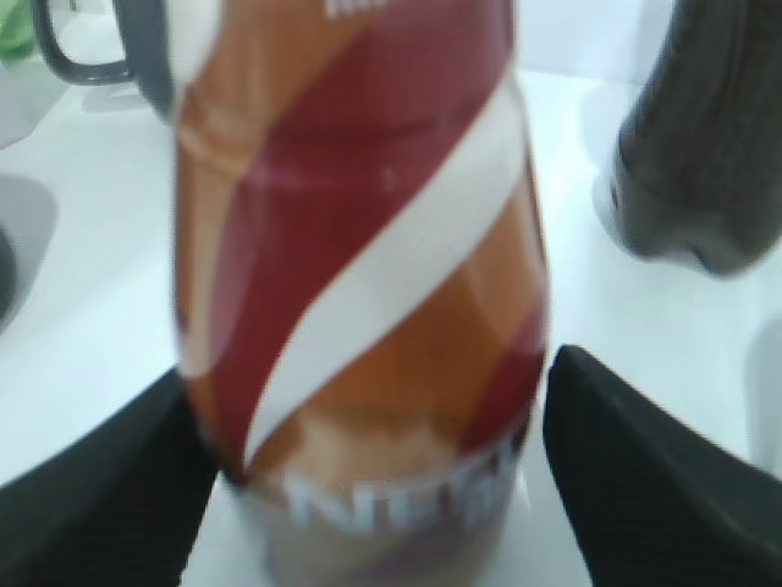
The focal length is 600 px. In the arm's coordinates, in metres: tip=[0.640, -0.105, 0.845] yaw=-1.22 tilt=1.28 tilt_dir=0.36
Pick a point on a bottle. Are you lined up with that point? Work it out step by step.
Bottle: at (699, 149)
Going straight down, the gripper lands at: (388, 458)
Error right in the picture: about 0.084 m
Error up in the picture: about 0.065 m
Picture right, in the arm's axes = (cos(yaw), sin(yaw)) = (cos(-1.22), sin(-1.22)) = (0.344, -0.939)
Picture up, in the arm's axes = (-sin(yaw), cos(yaw)) = (0.939, 0.344)
Move = error right * picture right + error up * picture up = 0.084 * (0.344, -0.939) + 0.065 * (0.939, 0.344) = (0.090, -0.057) m
New position = tip + move = (0.640, -0.105) + (0.090, -0.057) = (0.730, -0.162) m
Distance to move = sqrt(0.090^2 + (-0.057)^2) = 0.107 m
Lined up (within 0.02 m)? 0.107 >= 0.02, so no
